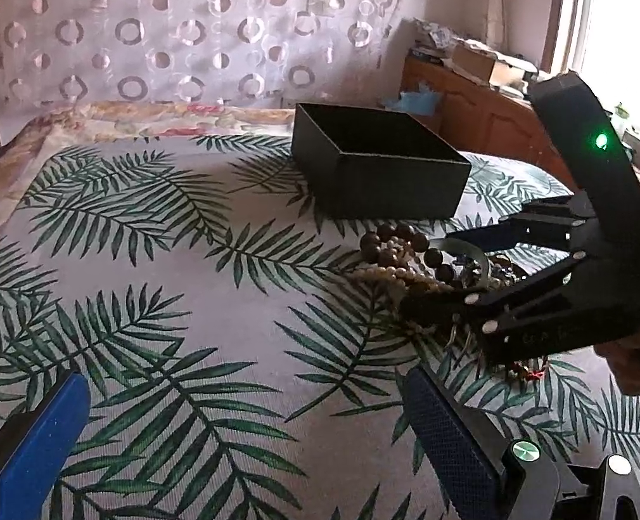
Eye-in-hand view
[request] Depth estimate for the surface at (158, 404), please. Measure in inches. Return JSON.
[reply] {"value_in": 6.2}
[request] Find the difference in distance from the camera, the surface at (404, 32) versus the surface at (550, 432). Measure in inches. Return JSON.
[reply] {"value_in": 73.6}
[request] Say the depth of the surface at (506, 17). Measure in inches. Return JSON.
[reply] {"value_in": 70.0}
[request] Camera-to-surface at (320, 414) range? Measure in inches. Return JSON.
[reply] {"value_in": 6.9}
